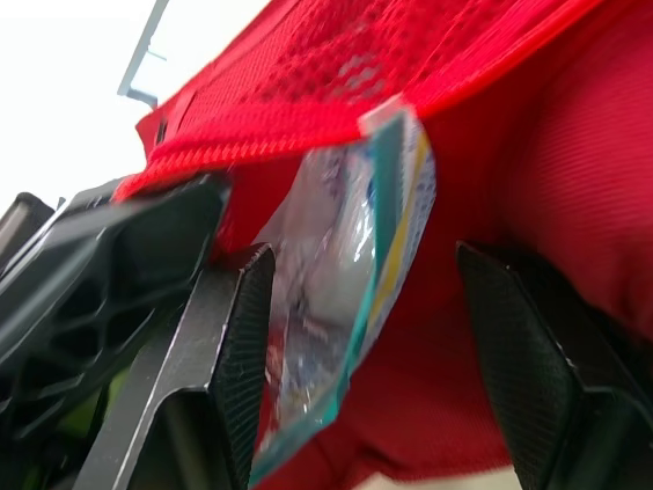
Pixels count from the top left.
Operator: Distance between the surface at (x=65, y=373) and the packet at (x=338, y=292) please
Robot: around 53 millimeters
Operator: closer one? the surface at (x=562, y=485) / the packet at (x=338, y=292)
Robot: the surface at (x=562, y=485)
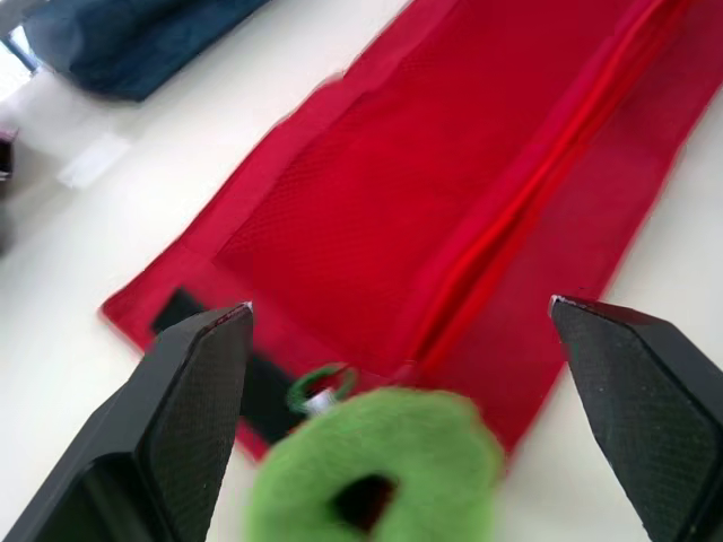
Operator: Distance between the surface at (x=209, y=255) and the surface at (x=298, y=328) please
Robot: around 68 millimeters
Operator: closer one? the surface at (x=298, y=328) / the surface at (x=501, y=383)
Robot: the surface at (x=501, y=383)
